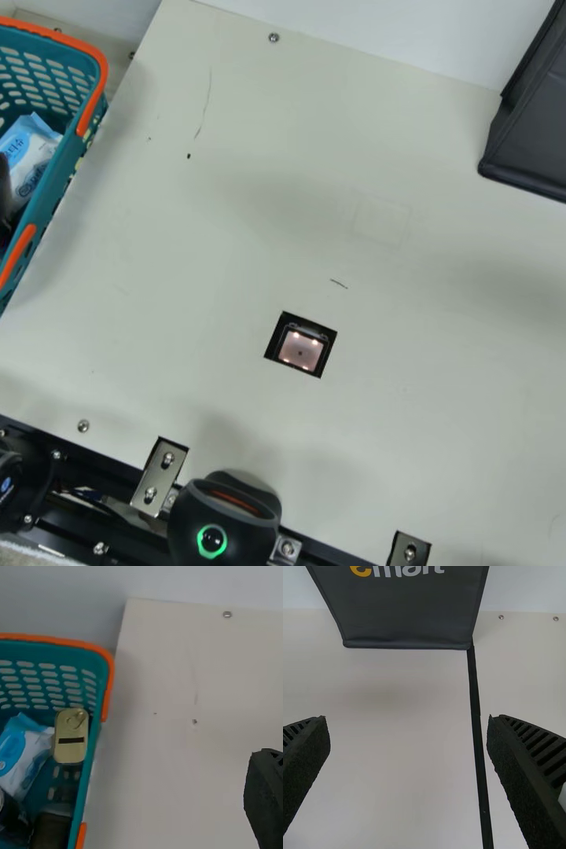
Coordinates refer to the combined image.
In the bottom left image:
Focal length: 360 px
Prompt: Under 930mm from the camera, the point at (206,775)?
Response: Yes.

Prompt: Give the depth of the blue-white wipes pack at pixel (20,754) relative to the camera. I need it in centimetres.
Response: Approx. 55.4cm.

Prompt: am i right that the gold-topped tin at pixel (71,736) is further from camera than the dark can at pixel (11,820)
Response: Yes.

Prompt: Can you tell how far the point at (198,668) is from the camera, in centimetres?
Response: Approx. 53.5cm.

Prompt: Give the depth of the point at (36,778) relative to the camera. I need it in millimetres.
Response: Approx. 589mm.

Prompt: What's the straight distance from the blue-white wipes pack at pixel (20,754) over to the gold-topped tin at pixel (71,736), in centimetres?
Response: Approx. 8.4cm.

